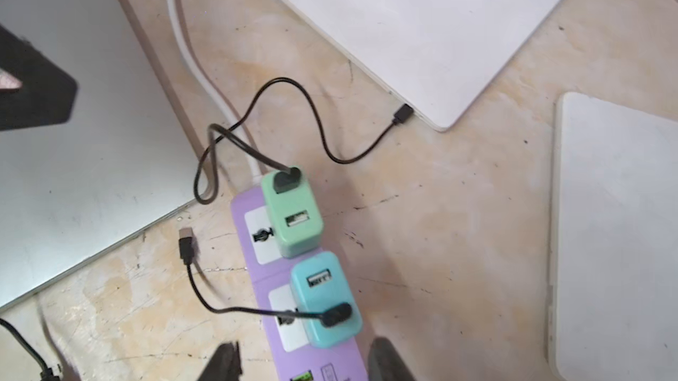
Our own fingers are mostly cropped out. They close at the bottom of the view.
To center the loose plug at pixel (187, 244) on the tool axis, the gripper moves 0.080 m left and 0.068 m down.
